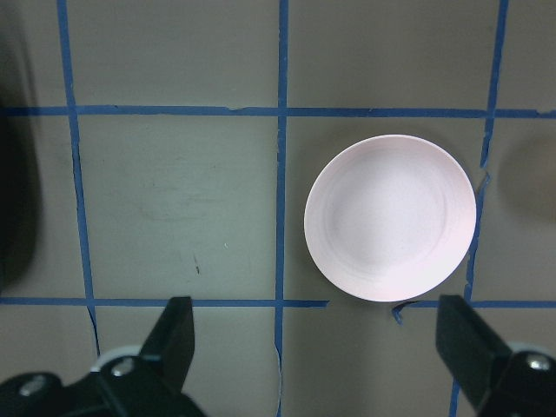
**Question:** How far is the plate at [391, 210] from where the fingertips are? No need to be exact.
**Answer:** Roughly 349 millimetres.

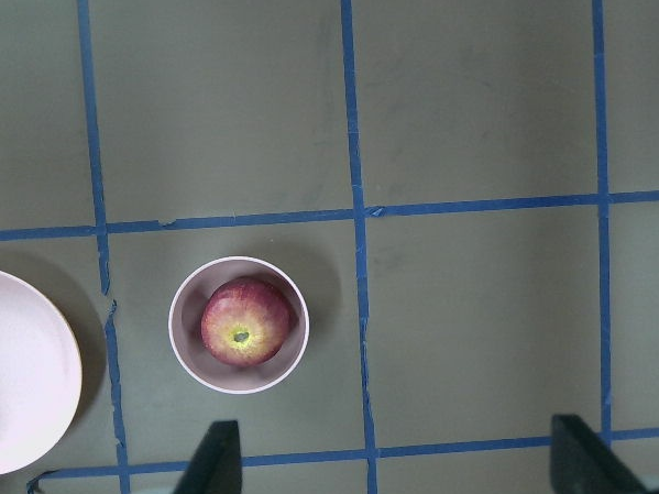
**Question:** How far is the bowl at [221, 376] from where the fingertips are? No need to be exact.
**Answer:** Roughly 327 millimetres.

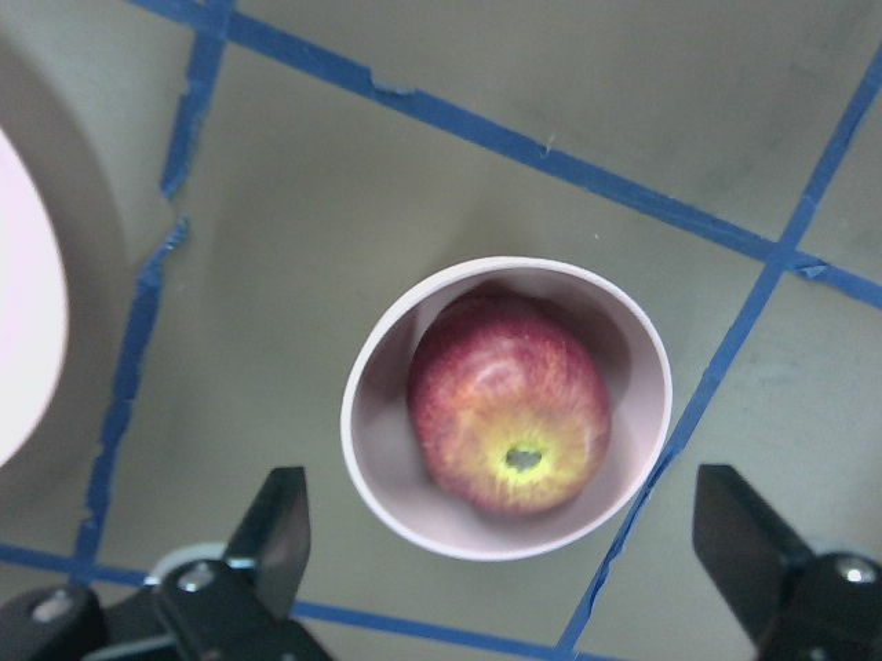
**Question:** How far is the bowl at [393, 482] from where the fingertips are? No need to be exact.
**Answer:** Roughly 95 millimetres.

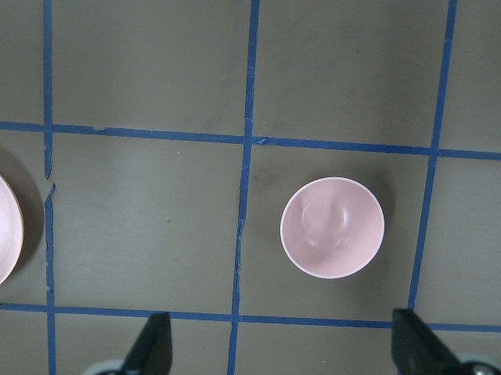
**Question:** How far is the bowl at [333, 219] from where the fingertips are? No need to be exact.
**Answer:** Roughly 321 millimetres.

